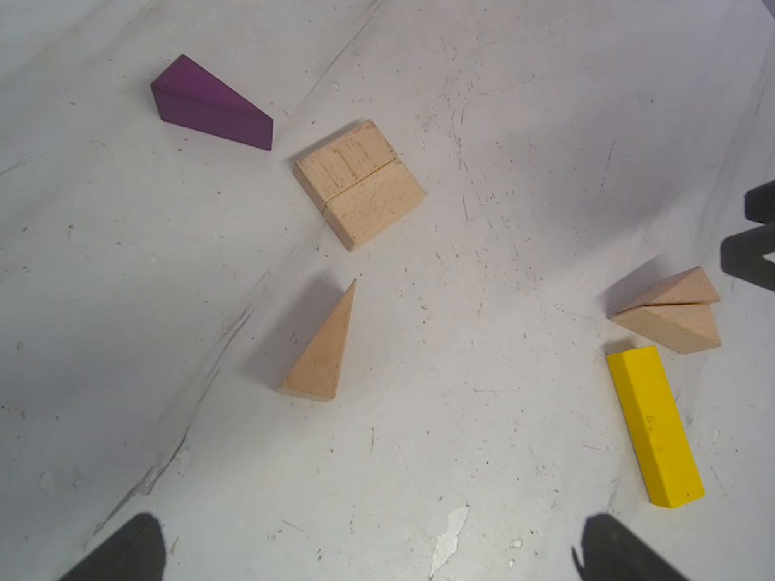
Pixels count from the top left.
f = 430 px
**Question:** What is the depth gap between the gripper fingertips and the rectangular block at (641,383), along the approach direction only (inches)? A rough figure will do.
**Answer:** 6 inches

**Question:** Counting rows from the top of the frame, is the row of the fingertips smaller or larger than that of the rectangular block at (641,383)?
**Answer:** Larger

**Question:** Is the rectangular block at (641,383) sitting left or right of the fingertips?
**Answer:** Right

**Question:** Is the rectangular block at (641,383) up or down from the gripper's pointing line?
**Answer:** Down

